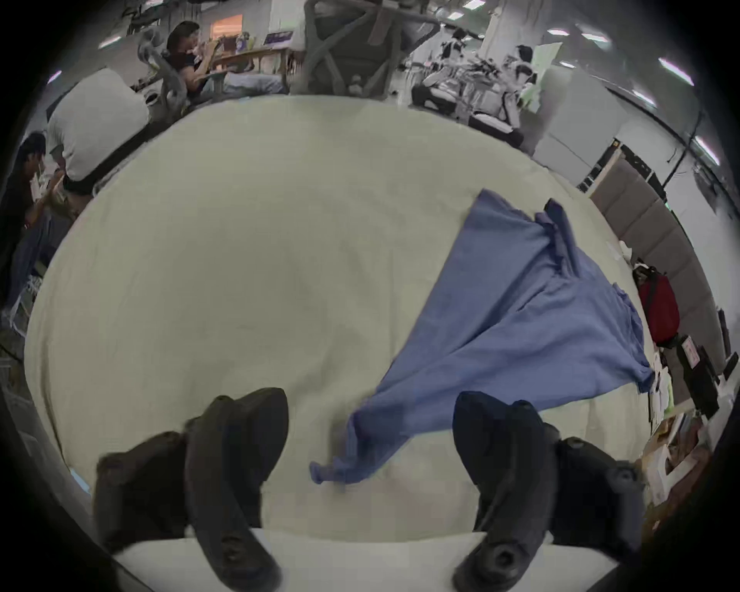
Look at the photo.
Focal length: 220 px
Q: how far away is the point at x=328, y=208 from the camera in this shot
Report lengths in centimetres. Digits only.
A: 24.8
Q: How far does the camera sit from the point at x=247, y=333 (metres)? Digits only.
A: 0.162
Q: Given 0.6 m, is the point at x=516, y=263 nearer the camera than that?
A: Yep.
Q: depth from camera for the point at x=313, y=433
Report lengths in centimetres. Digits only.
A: 13.5
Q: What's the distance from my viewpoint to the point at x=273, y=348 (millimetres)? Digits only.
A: 160
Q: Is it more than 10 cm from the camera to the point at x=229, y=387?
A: Yep.
